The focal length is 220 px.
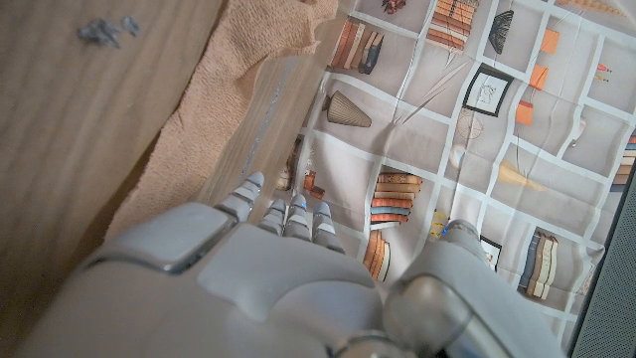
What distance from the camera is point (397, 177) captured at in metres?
0.560

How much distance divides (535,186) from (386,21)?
55.9 centimetres

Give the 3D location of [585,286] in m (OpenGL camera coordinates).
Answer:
(0.687, -0.242, -0.577)

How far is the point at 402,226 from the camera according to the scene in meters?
0.572

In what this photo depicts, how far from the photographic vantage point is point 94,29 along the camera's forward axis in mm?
83

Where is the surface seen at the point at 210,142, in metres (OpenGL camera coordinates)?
(-0.090, 0.032, -0.177)

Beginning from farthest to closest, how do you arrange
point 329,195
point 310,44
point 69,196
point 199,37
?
point 329,195 > point 310,44 > point 199,37 > point 69,196

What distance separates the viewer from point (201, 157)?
17.3 cm

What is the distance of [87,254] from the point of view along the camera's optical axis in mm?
118

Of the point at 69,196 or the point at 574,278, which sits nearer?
the point at 69,196

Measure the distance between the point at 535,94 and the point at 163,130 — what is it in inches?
32.14

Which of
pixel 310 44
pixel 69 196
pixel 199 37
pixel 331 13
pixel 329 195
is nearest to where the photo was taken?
pixel 69 196

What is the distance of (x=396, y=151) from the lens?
1.855 ft

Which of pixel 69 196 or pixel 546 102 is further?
pixel 546 102

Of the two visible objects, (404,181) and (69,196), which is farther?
(404,181)

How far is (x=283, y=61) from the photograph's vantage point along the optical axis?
27.4 centimetres

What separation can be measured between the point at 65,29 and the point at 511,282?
0.827 metres

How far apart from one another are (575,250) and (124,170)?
0.925 metres

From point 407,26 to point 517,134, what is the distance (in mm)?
382

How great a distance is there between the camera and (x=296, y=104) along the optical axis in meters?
0.415

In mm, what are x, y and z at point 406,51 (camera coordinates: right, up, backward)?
(219, 322, -570)

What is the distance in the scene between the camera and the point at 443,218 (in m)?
0.545

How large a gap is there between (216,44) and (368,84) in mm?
484
